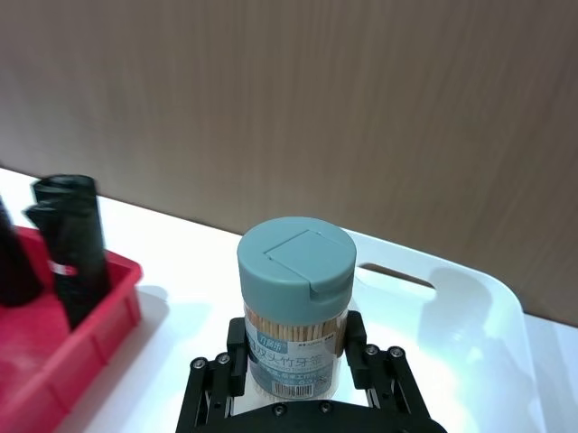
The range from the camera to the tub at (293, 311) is 121 mm.
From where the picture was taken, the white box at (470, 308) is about 329 mm away.
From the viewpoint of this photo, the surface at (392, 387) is 132 mm away.
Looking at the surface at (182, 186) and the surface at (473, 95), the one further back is the surface at (182, 186).
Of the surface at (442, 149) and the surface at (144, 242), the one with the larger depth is the surface at (144, 242).
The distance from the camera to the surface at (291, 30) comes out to 335 mm.
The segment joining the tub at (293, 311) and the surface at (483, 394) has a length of 279 mm.
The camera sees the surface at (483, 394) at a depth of 306 mm.
